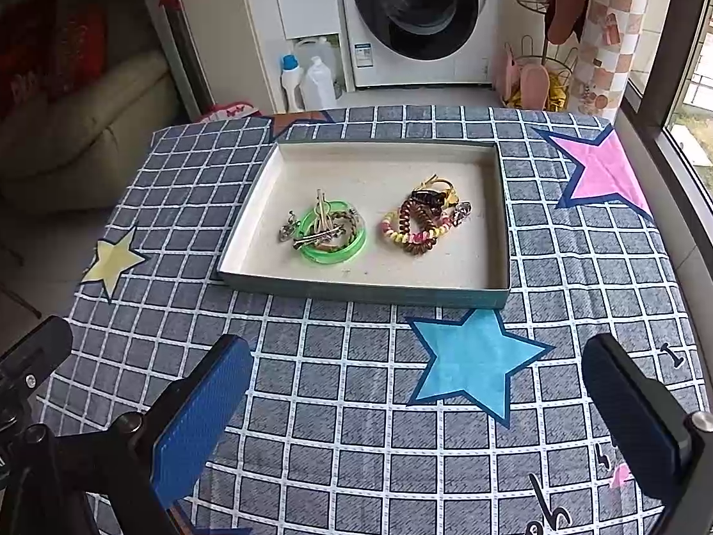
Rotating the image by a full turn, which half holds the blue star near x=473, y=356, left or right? Right
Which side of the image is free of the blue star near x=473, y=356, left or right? Left
